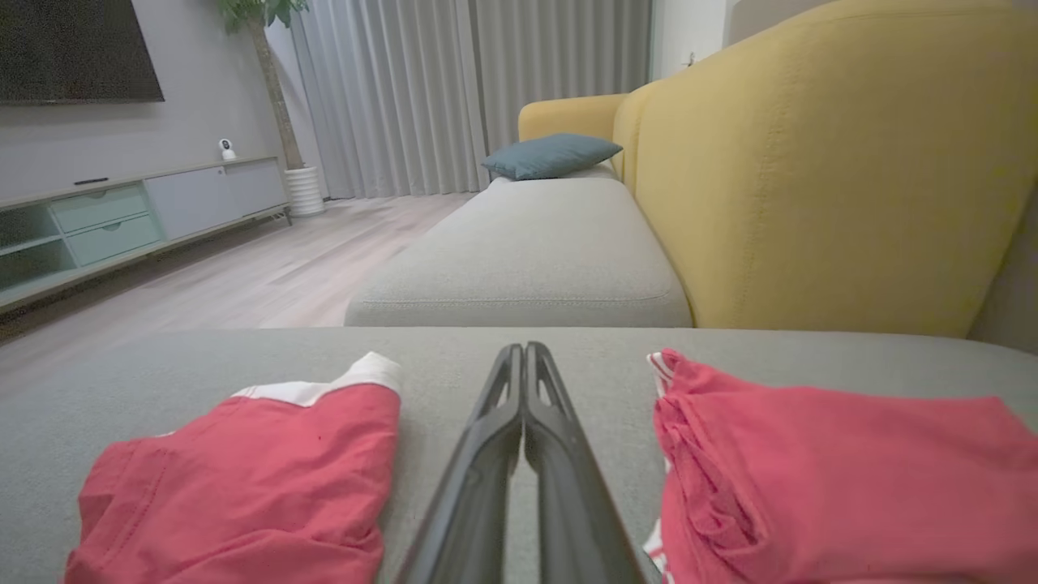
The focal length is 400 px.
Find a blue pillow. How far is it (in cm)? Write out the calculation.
Pixel: (549, 156)
Edges: (491, 170), (613, 143)
Size in pixels = sqrt((613 - 491)^2 + (170 - 143)^2) = 125 px
Real size ≈ 52.6 cm
Distance from the camera = focal length * real size / size in pixels = 400 * 52.6 / 125 = 168.3 cm
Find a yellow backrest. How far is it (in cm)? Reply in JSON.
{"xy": [838, 143], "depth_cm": 39.1}
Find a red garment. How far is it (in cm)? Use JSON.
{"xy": [834, 485], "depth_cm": 17.0}
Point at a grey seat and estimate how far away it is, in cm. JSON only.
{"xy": [542, 258], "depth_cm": 66.2}
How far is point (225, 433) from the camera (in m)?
0.24
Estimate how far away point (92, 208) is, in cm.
170.7
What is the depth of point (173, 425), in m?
0.31
